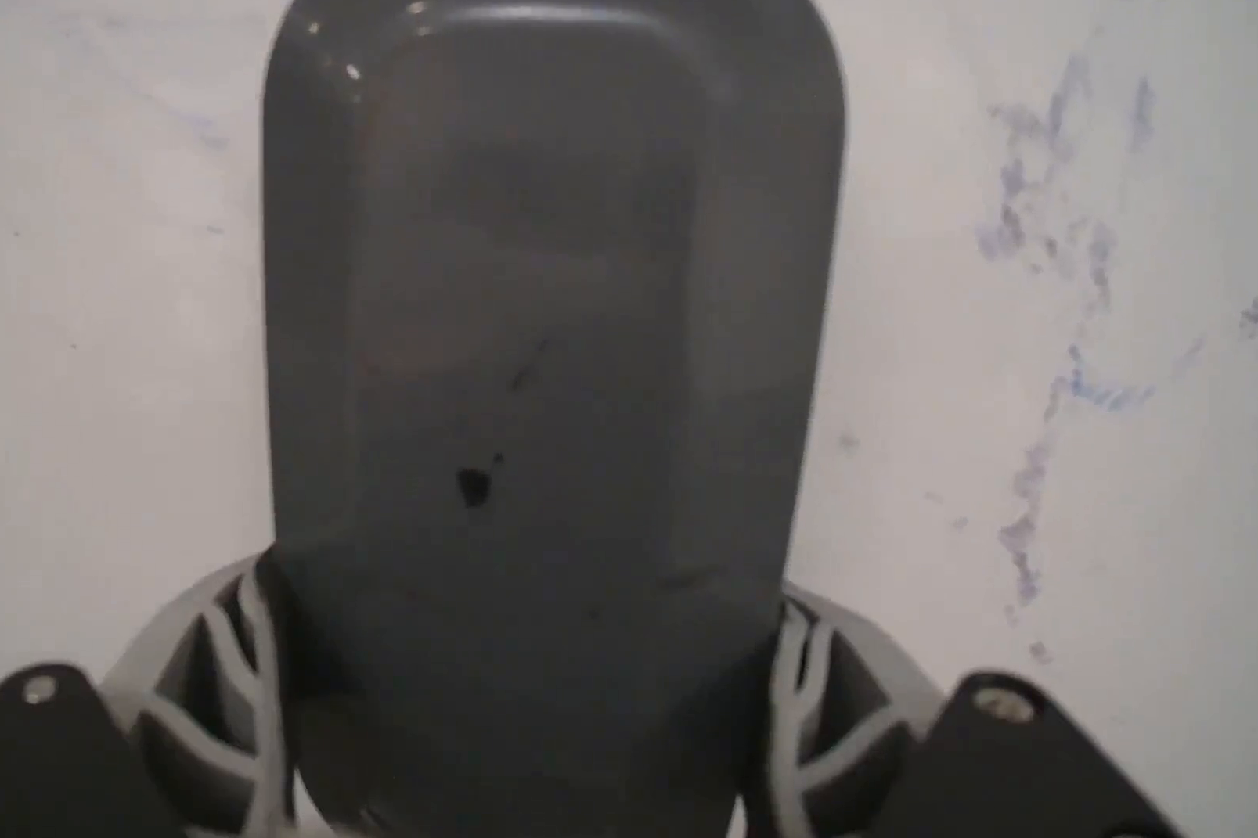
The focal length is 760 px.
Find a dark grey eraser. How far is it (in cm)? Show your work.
Location: (547, 390)
Opposite edges: (268, 403), (810, 412)
Apparent size = √((810 - 268)² + (412 - 403)²) = 542 px
Real size ≈ 5.9 cm
Depth = focal length · real size / apparent size = 760 · 5.9 / 542 = 8.3 cm
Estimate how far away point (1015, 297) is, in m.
0.088
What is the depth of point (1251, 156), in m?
0.075
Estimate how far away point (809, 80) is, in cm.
6.6
